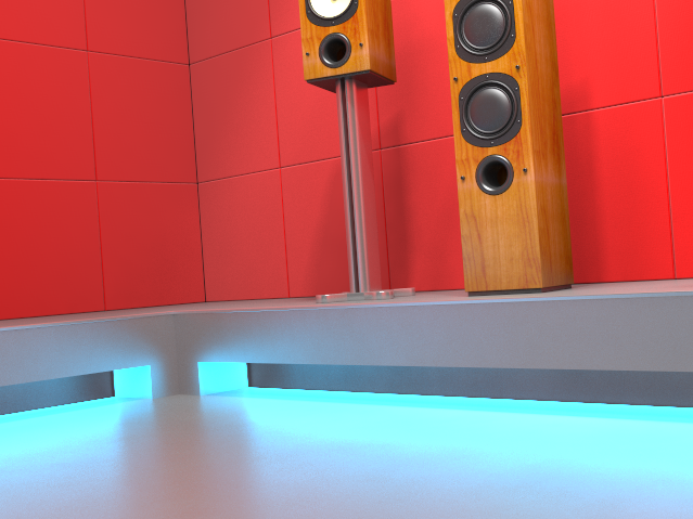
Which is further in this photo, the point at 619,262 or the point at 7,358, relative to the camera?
the point at 619,262

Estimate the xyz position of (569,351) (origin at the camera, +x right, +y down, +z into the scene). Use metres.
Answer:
(0.46, 0.19, 2.01)

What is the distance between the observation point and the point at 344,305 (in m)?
2.42

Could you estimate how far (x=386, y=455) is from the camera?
5.64 feet

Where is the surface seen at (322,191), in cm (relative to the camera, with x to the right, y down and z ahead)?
(-9, -25, 354)

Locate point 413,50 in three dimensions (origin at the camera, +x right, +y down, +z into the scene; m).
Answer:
(0.22, -0.70, 3.23)

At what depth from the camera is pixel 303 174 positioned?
3597 millimetres

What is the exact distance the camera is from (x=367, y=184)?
2.81 m

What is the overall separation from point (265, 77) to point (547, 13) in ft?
4.85

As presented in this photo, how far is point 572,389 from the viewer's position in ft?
7.31

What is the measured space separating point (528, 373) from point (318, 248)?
1401 mm

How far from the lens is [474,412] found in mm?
2164

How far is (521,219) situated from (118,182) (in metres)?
1.90

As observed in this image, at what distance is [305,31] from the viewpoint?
277 cm

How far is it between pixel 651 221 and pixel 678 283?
39cm

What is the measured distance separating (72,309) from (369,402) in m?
1.54

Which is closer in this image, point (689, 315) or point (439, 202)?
point (689, 315)

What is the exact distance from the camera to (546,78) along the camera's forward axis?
2455 mm

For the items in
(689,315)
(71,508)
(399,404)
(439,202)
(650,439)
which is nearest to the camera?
(71,508)

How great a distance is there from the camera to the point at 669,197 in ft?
8.78

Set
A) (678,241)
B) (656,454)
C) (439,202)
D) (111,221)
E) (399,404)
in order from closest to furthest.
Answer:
1. (656,454)
2. (399,404)
3. (678,241)
4. (439,202)
5. (111,221)

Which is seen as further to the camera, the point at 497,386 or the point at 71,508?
the point at 497,386

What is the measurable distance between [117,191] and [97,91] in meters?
0.39
